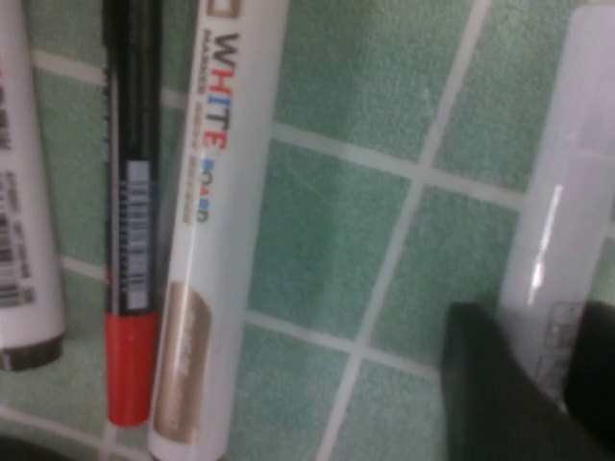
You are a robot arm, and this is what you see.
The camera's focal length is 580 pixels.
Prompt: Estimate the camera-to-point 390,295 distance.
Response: approximately 12.7 cm

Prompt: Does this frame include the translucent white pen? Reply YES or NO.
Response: YES

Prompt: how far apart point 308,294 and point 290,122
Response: approximately 3.8 cm

